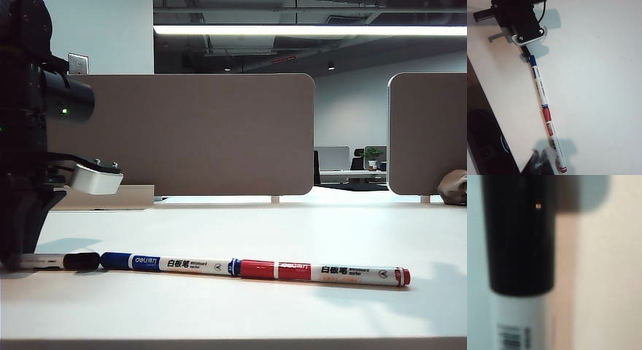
### How far is the black-capped marker at (x=517, y=221) located from point (x=617, y=298)? Measure in centimetres. Roughly is fine.
4 centimetres

### Let me know the depth of point (x=523, y=261). Measure in centimetres. Roughly is fine.
7 centimetres

### For this photo, is the black-capped marker at (x=517, y=221) or point (x=617, y=298) closer to the camera?
the black-capped marker at (x=517, y=221)

### Estimate how far from the lens point (x=549, y=196) is. Measure in centimetres. Roughly is fine.
7 centimetres

### How far is point (x=631, y=234) from me, looking through this camera? Measure in centimetres. Roughly is fine.
8 centimetres

### From the camera's point of view, is point (x=571, y=276) more than 11 centimetres away? Yes or no?
no

